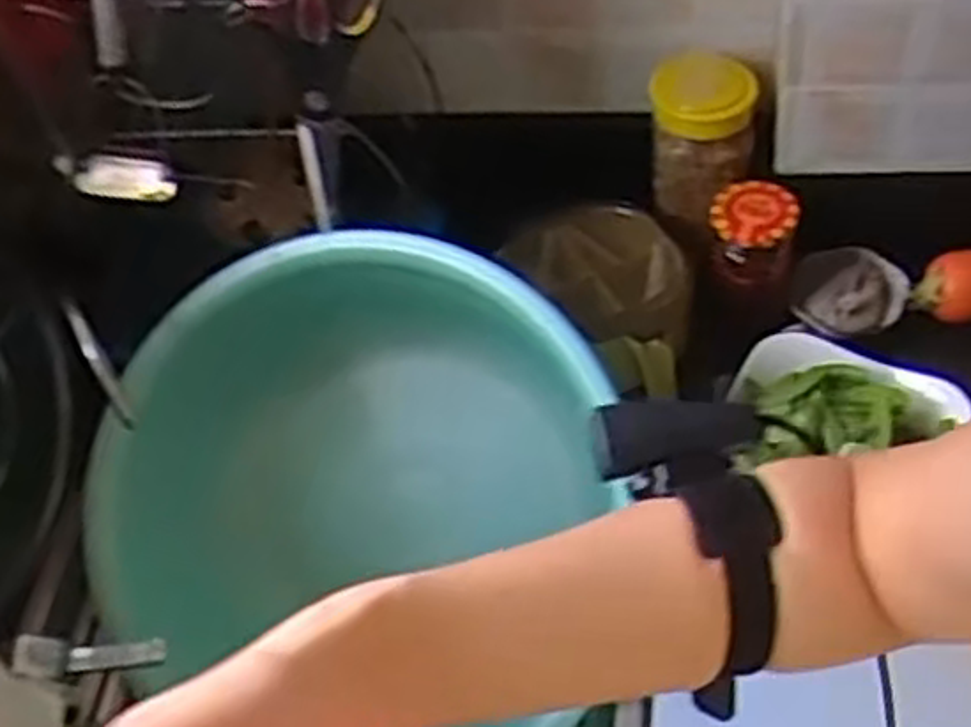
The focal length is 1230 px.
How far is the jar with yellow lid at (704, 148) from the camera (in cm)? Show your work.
Edges: (703, 50), (703, 226)
Actual size ~ 13.9 cm
Size in pixels = 226 - 50 = 176 px
Depth = focal length * actual size / size in pixels = 1230 * 13.9 / 176 = 97.1 cm
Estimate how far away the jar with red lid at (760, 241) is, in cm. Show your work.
Edges: (755, 179), (755, 289)
Actual size ~ 8.5 cm
Size in pixels = 289 - 179 = 110 px
Depth = focal length * actual size / size in pixels = 1230 * 8.5 / 110 = 95.0 cm
